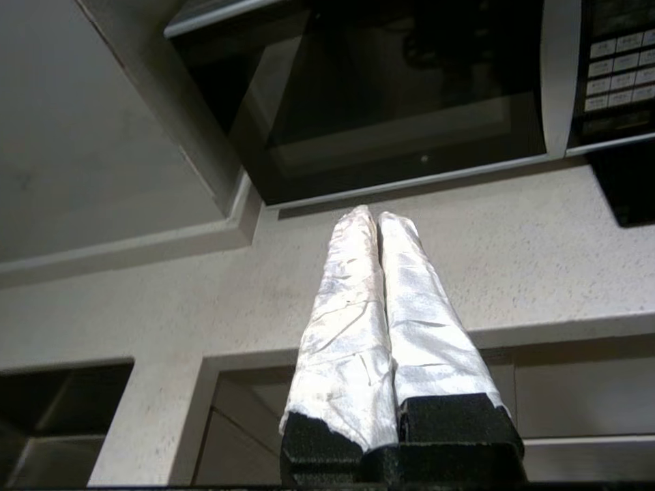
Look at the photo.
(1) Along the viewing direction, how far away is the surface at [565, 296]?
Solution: approximately 42 centimetres
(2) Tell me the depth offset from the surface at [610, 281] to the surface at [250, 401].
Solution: approximately 21 centimetres
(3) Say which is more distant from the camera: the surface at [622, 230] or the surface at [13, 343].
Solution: the surface at [13, 343]
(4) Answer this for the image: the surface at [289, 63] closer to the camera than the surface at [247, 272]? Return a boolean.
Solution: true
